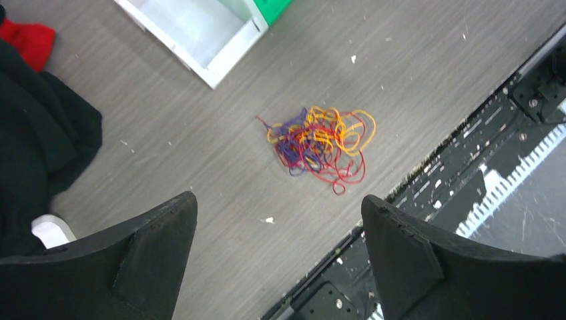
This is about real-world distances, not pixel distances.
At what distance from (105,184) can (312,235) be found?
31.8 centimetres

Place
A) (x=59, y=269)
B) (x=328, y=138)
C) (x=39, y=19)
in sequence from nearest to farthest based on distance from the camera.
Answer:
(x=59, y=269) → (x=328, y=138) → (x=39, y=19)

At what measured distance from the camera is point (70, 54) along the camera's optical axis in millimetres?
422

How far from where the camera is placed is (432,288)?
77mm

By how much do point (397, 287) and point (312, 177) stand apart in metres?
0.344

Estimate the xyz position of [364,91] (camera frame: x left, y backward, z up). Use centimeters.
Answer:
(-12.6, -44.8, 11.0)

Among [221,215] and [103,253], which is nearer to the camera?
[103,253]

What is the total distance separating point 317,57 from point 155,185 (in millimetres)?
313

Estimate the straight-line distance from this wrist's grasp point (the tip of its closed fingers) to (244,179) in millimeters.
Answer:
294

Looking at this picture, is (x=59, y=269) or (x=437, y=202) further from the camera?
(x=437, y=202)

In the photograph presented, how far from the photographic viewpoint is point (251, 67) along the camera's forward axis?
438 millimetres

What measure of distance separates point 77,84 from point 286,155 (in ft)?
1.071

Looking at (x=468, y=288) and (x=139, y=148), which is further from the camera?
(x=139, y=148)

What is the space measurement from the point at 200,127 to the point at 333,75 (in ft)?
0.715

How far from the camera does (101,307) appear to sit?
70 mm

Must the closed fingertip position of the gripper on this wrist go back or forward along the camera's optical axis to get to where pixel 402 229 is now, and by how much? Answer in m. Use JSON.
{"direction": "back", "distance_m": 0.053}

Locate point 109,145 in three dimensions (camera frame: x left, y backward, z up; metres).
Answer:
(0.257, -0.426, 0.024)

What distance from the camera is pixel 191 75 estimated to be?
0.433 m

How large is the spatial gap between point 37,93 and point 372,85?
433 mm

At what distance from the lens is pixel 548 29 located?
46.6cm

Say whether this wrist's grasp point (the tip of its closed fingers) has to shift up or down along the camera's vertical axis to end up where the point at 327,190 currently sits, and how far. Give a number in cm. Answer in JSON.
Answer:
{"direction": "down", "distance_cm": 2.6}

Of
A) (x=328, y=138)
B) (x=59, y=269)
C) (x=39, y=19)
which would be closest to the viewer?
(x=59, y=269)

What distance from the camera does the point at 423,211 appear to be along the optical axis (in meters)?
0.452

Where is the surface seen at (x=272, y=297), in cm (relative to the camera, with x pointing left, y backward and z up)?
(1.6, -44.1, -20.9)

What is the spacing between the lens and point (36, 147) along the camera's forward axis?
356 millimetres

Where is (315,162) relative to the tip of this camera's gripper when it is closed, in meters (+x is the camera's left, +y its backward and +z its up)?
(-0.051, -0.285, 0.017)

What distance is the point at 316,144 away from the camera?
397 millimetres
